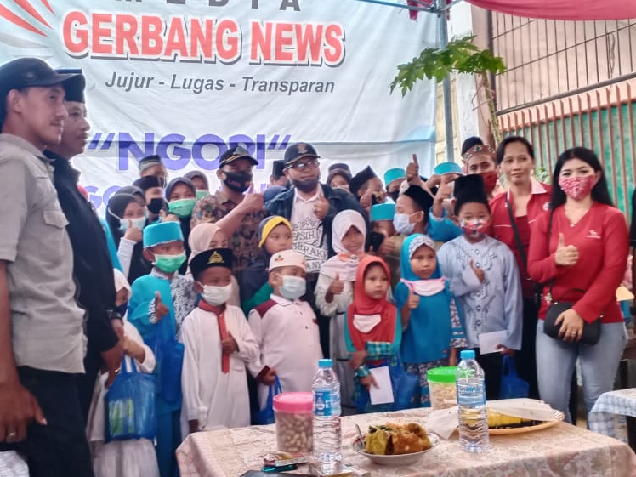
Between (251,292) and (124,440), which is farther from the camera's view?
(251,292)

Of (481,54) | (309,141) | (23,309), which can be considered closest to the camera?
(23,309)

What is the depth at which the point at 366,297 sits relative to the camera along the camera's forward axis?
375 centimetres

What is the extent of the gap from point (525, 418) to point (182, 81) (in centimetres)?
503

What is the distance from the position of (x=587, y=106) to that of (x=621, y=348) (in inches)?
179

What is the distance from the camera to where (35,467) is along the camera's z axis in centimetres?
223

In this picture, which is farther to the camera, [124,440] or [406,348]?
[406,348]

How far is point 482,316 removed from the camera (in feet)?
13.0

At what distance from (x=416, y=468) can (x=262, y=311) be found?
174 centimetres

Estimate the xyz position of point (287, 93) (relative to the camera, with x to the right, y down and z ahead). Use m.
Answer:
(-0.30, -1.42, 6.92)

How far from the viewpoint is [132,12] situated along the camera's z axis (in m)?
6.41

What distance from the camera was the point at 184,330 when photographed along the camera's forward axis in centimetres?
348

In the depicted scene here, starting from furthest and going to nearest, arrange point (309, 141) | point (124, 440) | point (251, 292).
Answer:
point (309, 141), point (251, 292), point (124, 440)

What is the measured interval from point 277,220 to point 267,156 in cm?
310

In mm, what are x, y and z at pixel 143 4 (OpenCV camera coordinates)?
(-1623, -2170, 6446)

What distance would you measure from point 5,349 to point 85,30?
15.8 ft

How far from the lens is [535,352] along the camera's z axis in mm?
4102

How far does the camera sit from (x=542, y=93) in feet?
28.2

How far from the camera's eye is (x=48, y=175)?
235 centimetres

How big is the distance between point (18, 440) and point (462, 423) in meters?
1.36

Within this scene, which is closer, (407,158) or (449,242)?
(449,242)

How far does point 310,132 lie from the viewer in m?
7.01

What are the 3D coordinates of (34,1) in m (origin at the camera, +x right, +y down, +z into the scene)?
(-2.50, -2.09, 6.07)
